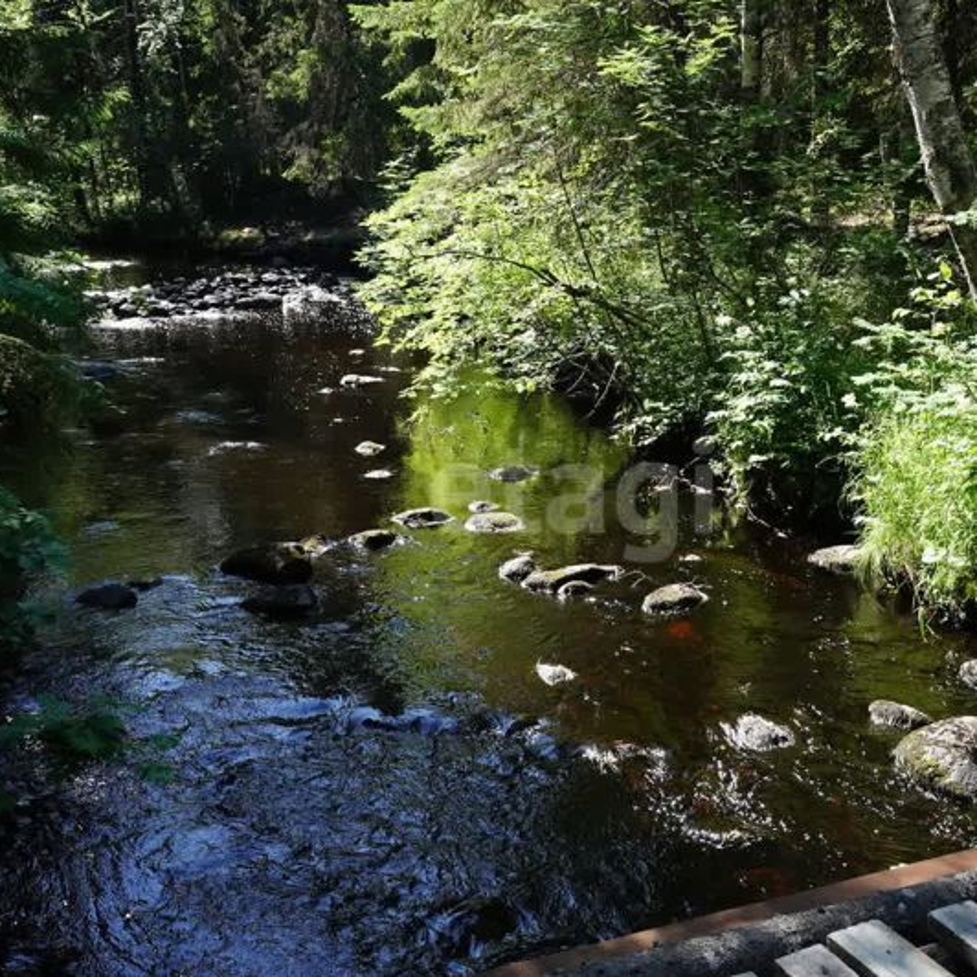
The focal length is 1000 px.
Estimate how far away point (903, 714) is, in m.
5.77
